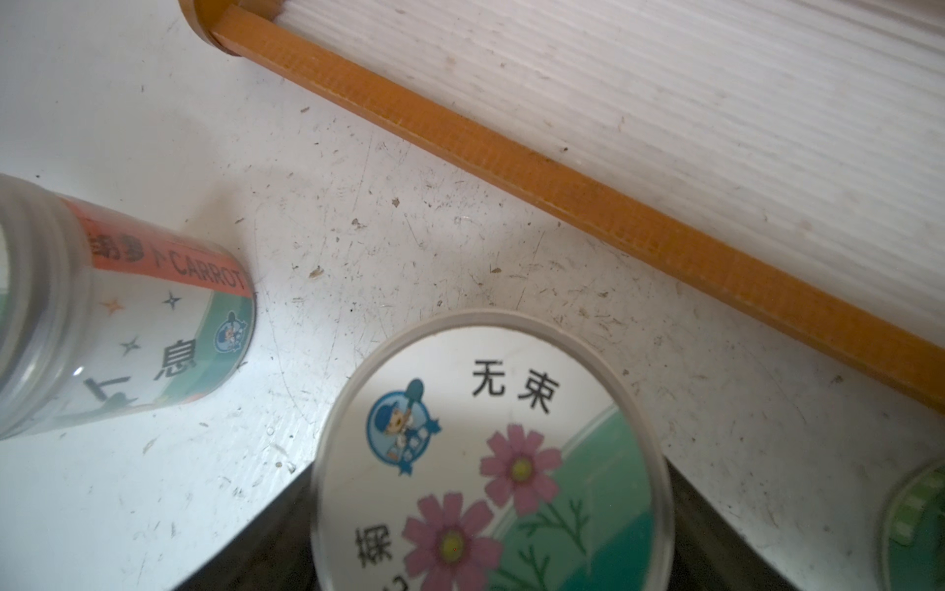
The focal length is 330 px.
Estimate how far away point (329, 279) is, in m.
0.173
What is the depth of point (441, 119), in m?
0.161
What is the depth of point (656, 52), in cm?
17.8
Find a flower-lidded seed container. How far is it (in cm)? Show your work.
Location: (490, 475)
Opposite edges: (318, 450), (659, 450)
Size in the image = 659 - 318 = 341 px
Actual size: about 7.9 cm
Distance = focal length * actual size / size in the image = 330 * 7.9 / 341 = 7.6 cm
